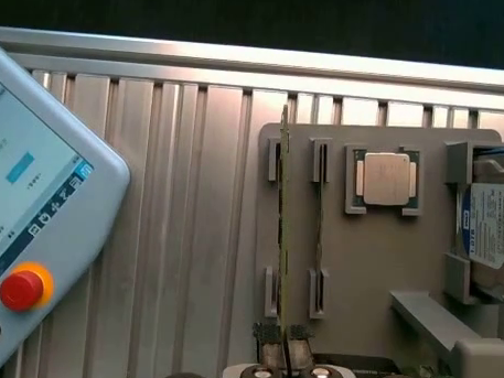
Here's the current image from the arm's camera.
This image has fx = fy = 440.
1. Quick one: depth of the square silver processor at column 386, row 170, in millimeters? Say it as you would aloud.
three hundred sixty millimetres
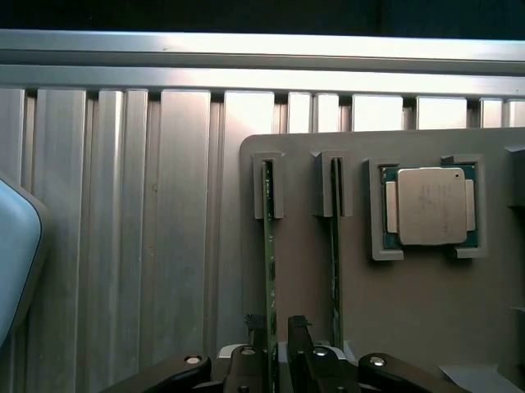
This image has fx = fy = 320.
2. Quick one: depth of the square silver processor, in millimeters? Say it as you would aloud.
one hundred seventy-seven millimetres
